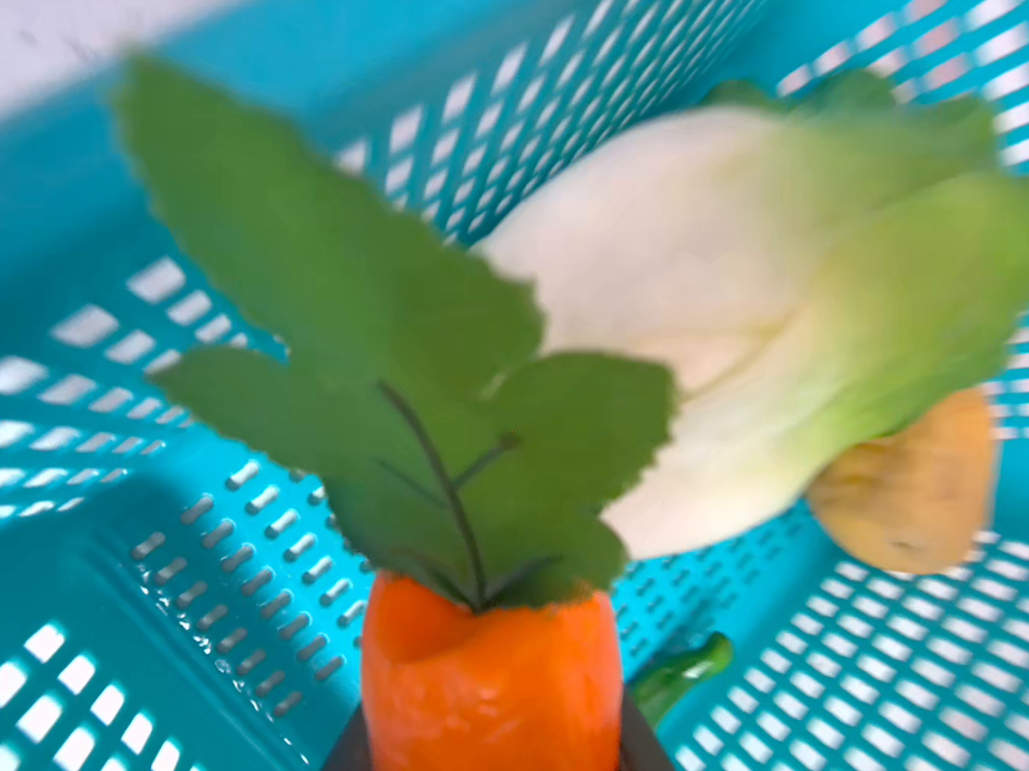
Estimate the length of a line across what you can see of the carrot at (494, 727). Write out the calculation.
True span ~ 3.4 cm
Edge pixels: (367, 727), (620, 727)
Span in pixels = 620 - 367 = 253 px
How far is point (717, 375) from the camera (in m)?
0.11
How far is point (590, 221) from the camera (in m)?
0.12
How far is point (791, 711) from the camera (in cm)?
20.6
